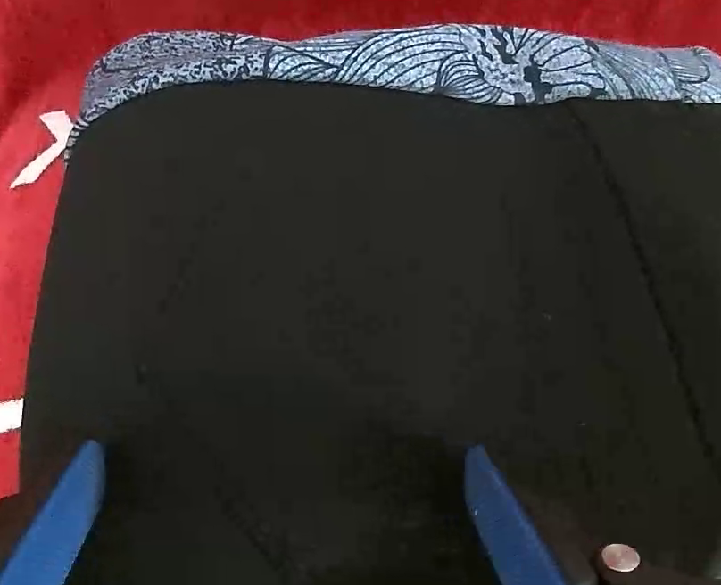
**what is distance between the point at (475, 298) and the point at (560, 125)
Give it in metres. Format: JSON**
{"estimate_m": 0.073}

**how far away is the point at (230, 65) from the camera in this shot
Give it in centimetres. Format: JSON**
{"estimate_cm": 14.9}

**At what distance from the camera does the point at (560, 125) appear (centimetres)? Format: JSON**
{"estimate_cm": 16.8}

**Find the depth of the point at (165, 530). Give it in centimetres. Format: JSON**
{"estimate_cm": 10.2}

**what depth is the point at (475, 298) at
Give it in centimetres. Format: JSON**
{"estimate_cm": 14.0}

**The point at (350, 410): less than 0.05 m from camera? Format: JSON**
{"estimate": false}

